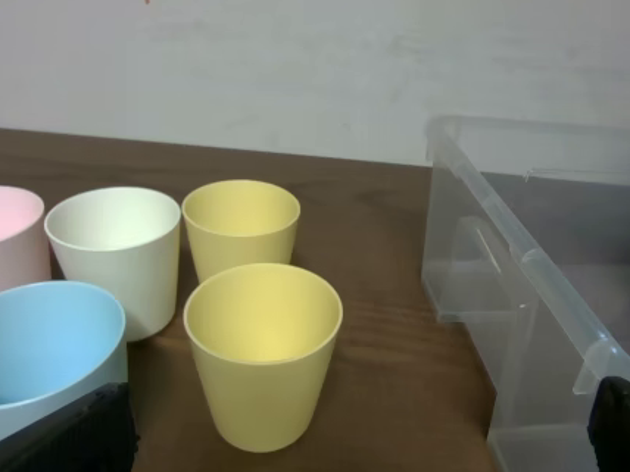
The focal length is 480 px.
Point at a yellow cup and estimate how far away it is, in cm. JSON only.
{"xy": [264, 310], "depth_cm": 27.3}
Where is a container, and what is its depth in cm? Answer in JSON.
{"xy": [542, 225], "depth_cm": 42.4}
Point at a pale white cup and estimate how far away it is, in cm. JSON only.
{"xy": [112, 227], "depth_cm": 32.5}
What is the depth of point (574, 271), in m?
0.442
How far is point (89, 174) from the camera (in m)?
0.505
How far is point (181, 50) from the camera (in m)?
0.535
